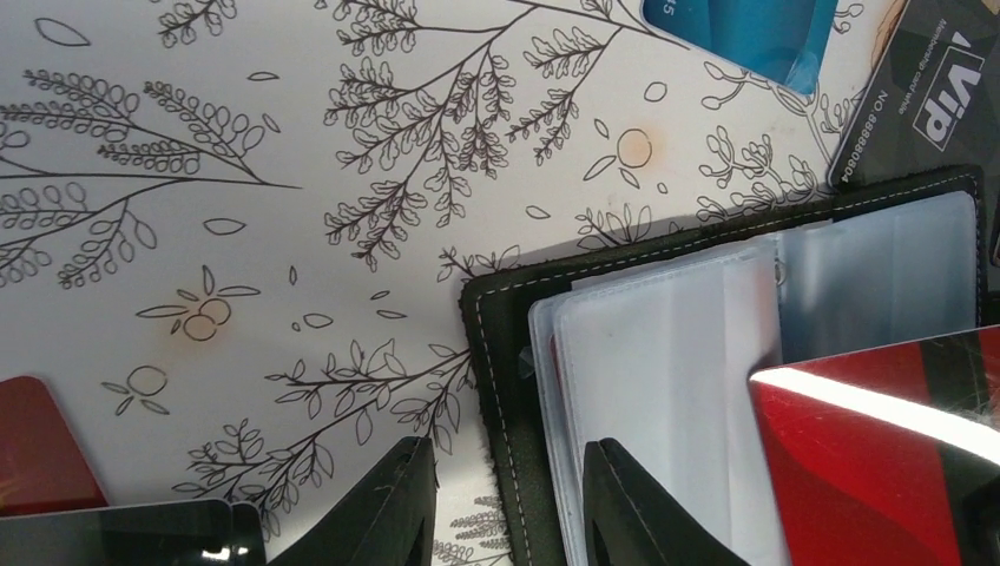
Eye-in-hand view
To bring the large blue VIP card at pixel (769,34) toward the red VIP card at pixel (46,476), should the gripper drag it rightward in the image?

No

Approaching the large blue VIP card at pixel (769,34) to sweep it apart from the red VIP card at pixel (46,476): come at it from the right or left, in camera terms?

Left

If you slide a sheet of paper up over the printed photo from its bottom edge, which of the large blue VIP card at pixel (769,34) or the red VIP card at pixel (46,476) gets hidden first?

The red VIP card

